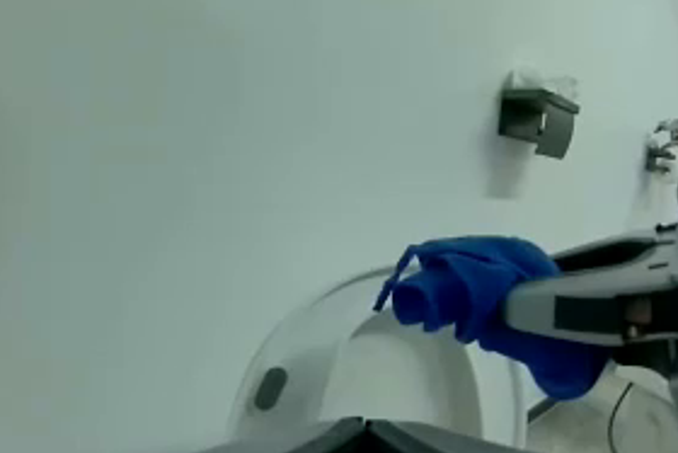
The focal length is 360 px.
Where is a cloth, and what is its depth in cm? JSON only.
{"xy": [466, 282], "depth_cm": 20.1}
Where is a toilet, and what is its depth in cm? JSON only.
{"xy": [328, 369], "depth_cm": 30.0}
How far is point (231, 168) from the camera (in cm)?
48.6
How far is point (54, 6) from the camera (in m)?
0.313
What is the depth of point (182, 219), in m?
0.466
